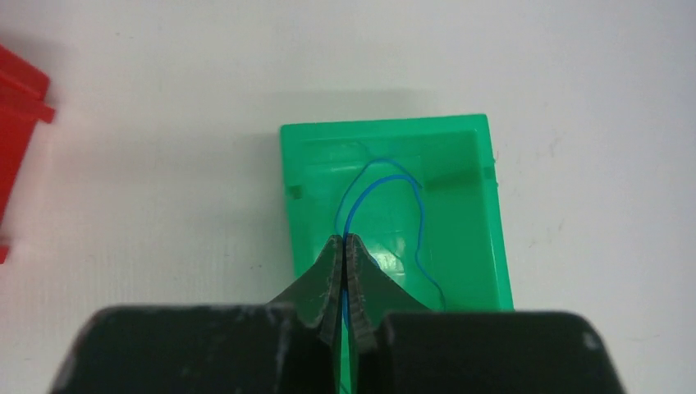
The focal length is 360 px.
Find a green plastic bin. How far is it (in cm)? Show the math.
Pixel: (476, 206)
Edge pixels: (288, 222), (499, 211)
Apparent size = sqrt((499 - 288)^2 + (222 - 211)^2) = 211 px
Physical size: about 12.0 cm
Distance from the camera = focal length * physical size / apparent size = 360 * 12.0 / 211 = 20.5 cm
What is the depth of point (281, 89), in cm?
26.1
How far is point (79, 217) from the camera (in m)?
0.23
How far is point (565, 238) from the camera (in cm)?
30.5
